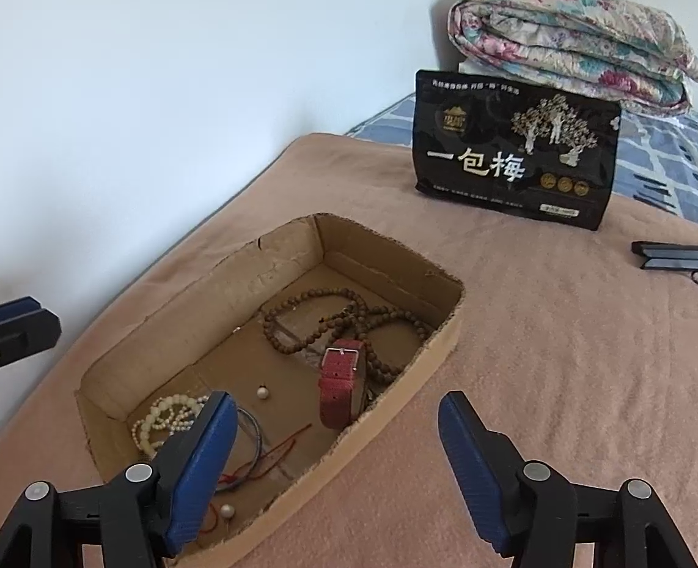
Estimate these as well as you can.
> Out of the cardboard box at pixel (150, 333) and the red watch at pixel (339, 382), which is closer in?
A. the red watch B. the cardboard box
A
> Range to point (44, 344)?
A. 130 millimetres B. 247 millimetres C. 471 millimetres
A
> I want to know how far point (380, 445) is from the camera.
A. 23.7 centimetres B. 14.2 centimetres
A
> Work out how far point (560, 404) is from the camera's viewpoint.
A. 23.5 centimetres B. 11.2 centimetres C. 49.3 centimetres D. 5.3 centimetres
A
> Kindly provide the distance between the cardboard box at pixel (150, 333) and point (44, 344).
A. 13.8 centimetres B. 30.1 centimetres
A
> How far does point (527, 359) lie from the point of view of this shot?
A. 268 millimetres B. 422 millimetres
A
